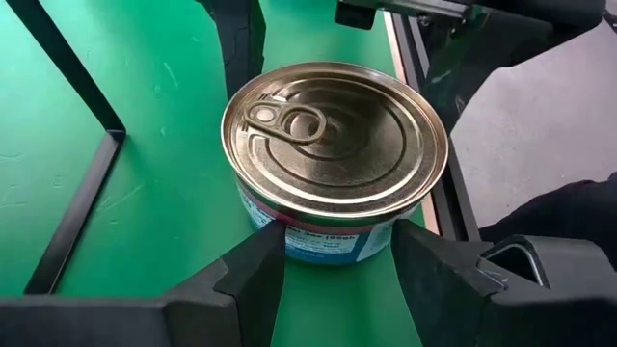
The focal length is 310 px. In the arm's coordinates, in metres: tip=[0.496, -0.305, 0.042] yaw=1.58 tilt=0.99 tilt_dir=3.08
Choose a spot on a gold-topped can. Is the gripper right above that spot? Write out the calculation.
Gold-topped can: at (335, 153)
Going straight down, the gripper lands at: (340, 230)
Offset right in the picture ~ -0.004 m
Offset up in the picture ~ 0.018 m
Picture right, in the arm's axes = (cos(yaw), sin(yaw)) = (cos(1.58), sin(1.58)) = (-0.009, 1.000)
Picture up, in the arm's axes = (-sin(yaw), cos(yaw)) = (-1.000, -0.009)
Move = offset right * picture right + offset up * picture up = -0.004 * (-0.009, 1.000) + 0.018 * (-1.000, -0.009) = (-0.018, -0.004) m
New position = tip + move = (0.496, -0.305) + (-0.018, -0.004) = (0.478, -0.309) m
Distance to move = sqrt((-0.018)**2 + (-0.004)**2) = 0.018 m
Lined up (within 0.02 m)? 0.018 < 0.02, so yes
